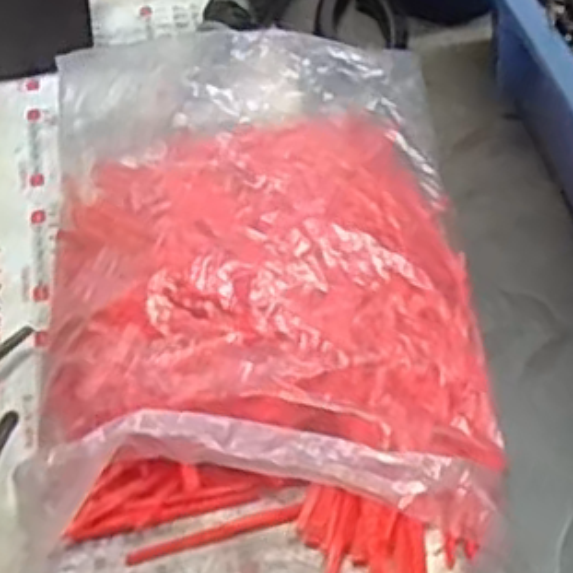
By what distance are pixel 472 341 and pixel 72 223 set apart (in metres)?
0.19

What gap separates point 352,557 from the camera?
15.73 inches

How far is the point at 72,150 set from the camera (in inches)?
21.51

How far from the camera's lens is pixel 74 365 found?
1.402 feet

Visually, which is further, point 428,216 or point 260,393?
point 428,216

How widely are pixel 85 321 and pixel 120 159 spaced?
0.311ft

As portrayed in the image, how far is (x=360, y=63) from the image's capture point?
1.780ft

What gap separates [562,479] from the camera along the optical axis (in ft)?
1.37

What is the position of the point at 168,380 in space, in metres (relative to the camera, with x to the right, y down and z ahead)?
(-0.044, 0.035, 0.411)

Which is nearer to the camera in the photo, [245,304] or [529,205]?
[245,304]

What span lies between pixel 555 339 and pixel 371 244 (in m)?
0.09

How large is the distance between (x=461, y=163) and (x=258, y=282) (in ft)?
0.54

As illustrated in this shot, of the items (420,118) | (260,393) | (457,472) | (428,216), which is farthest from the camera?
(420,118)

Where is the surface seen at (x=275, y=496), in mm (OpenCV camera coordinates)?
(-4, 80, 425)

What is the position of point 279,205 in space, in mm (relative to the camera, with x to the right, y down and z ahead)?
(-3, -35, 459)

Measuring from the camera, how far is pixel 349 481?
35.6 cm

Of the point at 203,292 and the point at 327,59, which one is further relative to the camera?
the point at 327,59

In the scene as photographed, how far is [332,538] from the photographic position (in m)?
0.40

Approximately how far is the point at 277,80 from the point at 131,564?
235 millimetres

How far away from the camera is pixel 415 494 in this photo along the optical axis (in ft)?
1.16

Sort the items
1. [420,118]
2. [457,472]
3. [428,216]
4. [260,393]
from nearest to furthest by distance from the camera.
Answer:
1. [457,472]
2. [260,393]
3. [428,216]
4. [420,118]

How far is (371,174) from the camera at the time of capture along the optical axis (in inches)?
19.26

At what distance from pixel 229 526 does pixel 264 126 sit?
18.2 cm
